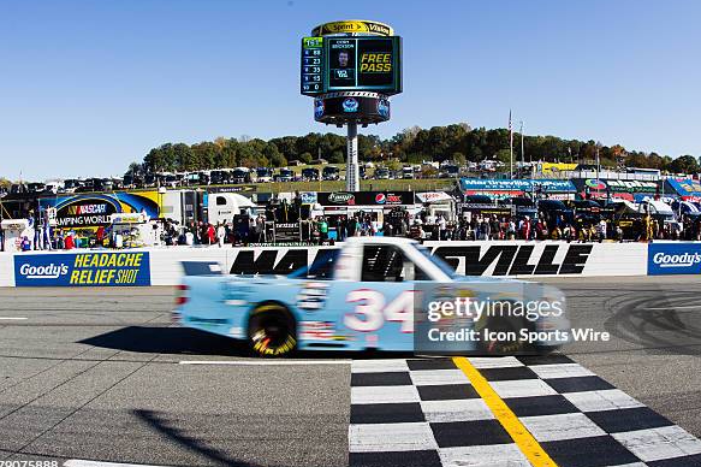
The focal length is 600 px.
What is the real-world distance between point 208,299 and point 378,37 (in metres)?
39.4

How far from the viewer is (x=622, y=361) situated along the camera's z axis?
7680mm

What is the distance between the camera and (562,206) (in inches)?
1355

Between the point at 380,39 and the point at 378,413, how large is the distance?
1641 inches

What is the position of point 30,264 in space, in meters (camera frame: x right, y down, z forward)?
(-10.16, 0.97, 19.08)

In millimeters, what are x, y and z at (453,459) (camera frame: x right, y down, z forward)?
(795, 1733, 4627)

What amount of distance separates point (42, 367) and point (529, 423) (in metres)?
6.10

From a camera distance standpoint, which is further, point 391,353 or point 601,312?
point 601,312

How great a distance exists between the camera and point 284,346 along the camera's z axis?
7.96 meters

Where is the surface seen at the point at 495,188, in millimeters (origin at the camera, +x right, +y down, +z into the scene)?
(10605, -3287, 44011)

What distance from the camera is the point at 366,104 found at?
44846 millimetres

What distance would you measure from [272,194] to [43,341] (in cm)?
3855

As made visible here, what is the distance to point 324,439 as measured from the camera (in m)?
5.05

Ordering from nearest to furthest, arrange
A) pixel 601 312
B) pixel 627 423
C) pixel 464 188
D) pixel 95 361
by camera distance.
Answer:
pixel 627 423
pixel 95 361
pixel 601 312
pixel 464 188

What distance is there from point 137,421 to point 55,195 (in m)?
46.3

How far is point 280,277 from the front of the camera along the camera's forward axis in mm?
8172

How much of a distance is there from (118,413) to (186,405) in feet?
2.13

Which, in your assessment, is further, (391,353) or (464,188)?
(464,188)

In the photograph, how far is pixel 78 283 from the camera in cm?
1861

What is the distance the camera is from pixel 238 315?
795 cm

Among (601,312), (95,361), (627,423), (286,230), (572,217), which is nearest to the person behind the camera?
(627,423)

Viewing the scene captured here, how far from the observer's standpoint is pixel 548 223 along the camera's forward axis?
31.9 m

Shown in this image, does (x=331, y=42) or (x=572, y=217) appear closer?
(x=572, y=217)
